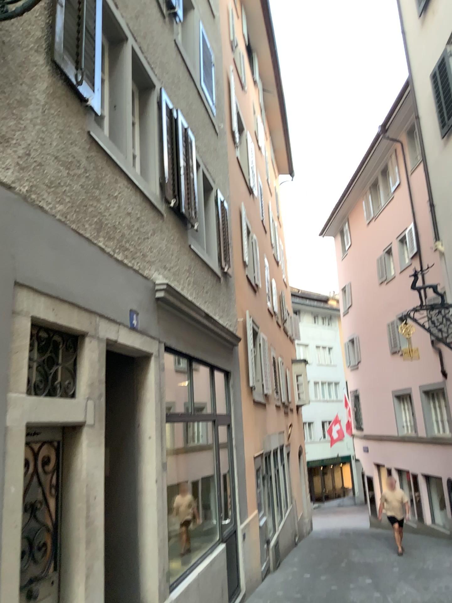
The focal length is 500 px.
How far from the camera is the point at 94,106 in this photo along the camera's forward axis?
3.70 meters

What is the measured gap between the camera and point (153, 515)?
4.33m

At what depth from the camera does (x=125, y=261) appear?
4098 millimetres

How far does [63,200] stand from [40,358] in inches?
40.5

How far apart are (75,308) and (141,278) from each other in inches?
44.0

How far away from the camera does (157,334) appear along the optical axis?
461 centimetres

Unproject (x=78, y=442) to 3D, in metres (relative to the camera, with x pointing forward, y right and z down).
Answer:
(3.23, -0.96, 0.92)

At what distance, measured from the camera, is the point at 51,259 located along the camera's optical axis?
3076mm

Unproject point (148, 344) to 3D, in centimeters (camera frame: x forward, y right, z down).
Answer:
(435, -68, 38)

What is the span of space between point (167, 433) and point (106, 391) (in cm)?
70

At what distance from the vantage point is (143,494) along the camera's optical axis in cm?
433

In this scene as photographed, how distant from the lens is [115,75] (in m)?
4.58

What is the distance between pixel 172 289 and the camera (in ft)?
16.1

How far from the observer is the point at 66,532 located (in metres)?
3.07

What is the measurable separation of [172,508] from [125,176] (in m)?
2.98

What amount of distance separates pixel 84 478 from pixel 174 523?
5.44 ft

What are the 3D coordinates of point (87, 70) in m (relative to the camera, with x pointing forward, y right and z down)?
(3.60, -1.00, -1.64)
